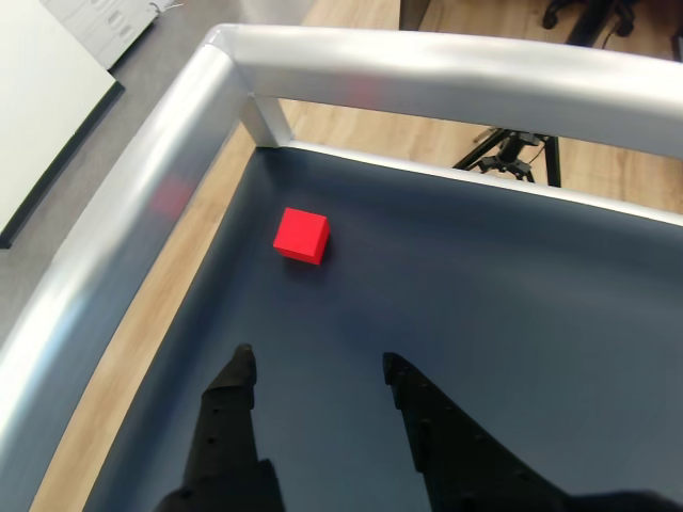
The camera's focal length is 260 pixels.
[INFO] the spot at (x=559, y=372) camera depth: 19.1 centimetres
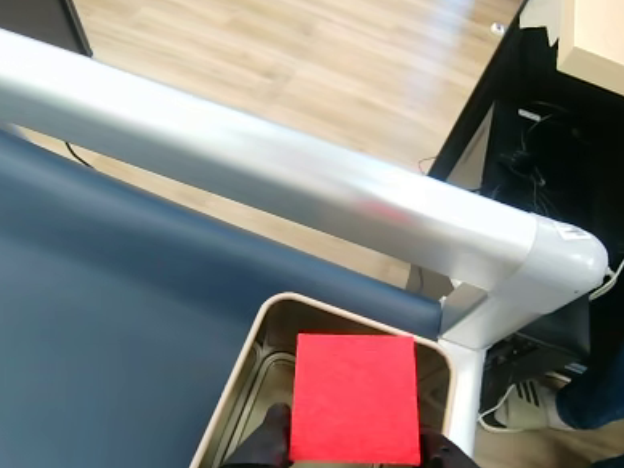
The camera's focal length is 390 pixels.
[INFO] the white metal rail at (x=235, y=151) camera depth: 18.0 centimetres
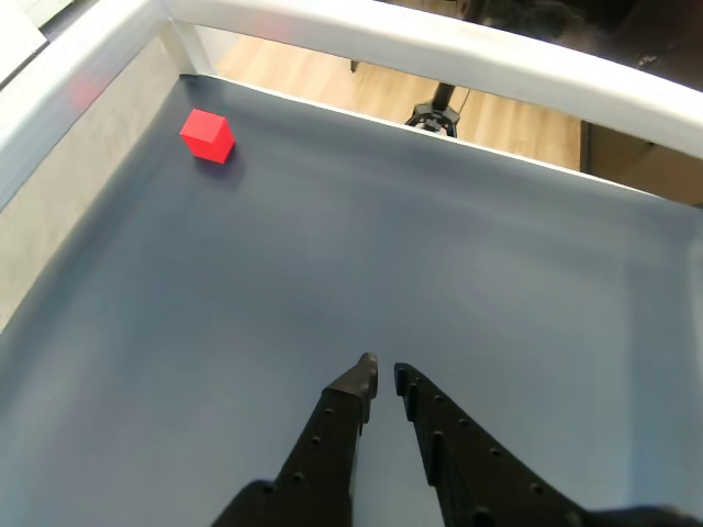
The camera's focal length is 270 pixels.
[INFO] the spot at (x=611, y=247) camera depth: 25.6 centimetres
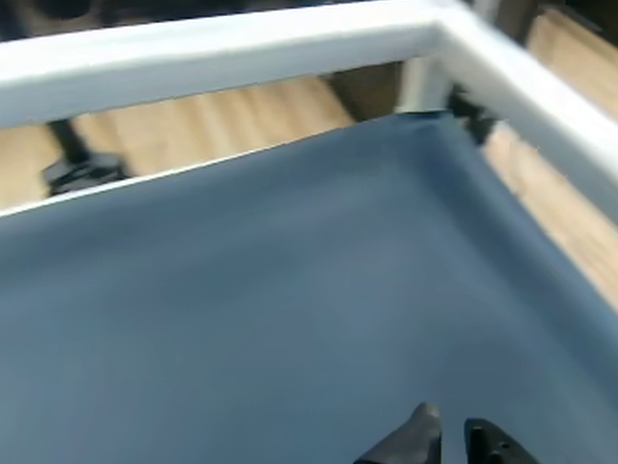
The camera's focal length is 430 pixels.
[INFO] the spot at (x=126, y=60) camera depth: 29.8 centimetres
